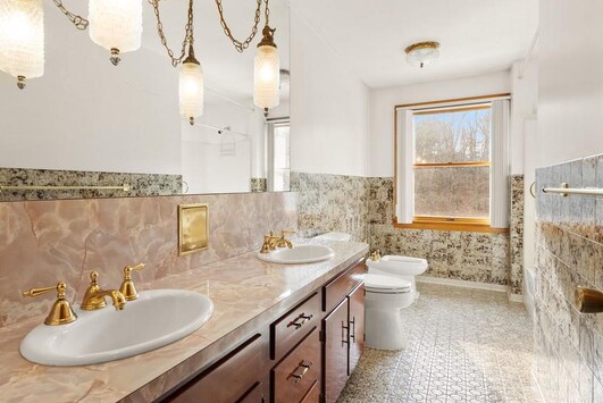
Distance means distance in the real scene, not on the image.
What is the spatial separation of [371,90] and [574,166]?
10.8 ft

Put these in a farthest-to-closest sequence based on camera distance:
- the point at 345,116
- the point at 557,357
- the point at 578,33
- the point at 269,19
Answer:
the point at 345,116
the point at 269,19
the point at 557,357
the point at 578,33

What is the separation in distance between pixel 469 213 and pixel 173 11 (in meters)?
3.83

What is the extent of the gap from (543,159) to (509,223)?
2.17m

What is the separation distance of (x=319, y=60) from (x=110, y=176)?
2295 mm

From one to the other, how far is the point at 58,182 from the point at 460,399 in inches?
90.5

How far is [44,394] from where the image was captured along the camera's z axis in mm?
587

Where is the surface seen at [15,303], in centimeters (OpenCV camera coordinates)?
(-79, 28, 89)

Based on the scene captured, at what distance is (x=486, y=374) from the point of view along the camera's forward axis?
225 centimetres

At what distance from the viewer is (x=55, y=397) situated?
58 centimetres

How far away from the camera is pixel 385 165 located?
14.3 feet

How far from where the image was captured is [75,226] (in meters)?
1.02

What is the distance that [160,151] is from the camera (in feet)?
4.46

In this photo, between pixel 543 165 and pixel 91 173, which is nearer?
pixel 91 173

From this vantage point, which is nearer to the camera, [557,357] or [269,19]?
[557,357]

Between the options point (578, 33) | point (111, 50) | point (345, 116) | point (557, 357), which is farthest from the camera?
point (345, 116)

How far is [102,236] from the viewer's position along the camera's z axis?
1.11m

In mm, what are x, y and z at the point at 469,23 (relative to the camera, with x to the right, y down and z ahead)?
(1361, -1453, 2683)

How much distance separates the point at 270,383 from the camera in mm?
1126

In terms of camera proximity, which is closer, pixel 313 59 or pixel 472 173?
pixel 313 59

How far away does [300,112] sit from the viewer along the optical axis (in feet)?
8.48

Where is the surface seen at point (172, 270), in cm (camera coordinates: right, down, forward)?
(-55, 29, 139)

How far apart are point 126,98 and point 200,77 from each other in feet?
1.44
